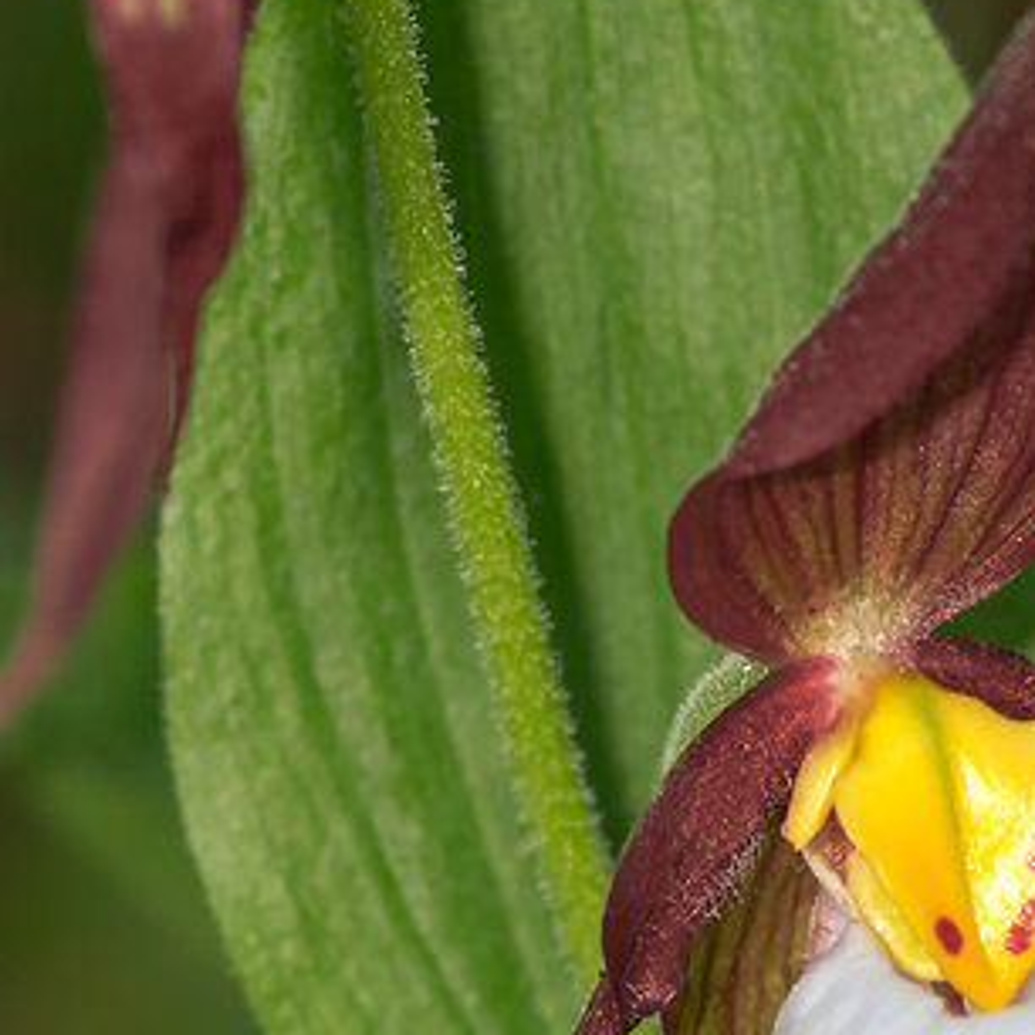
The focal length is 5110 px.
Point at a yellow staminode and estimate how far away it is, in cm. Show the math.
Pixel: (945, 833)
Opposite edges: (877, 681), (1019, 989)
Span in pixels = sqrt((1019 - 877)^2 + (989 - 681)^2) = 339 px
Real span ≈ 1.2 cm
Depth = focal length * real span / span in pixels = 5110 * 1.2 / 339 = 18.1 cm
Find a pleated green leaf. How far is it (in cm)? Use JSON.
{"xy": [610, 343], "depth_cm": 18.9}
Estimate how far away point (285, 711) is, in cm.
18.7
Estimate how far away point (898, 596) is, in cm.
17.4
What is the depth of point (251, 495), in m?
0.184
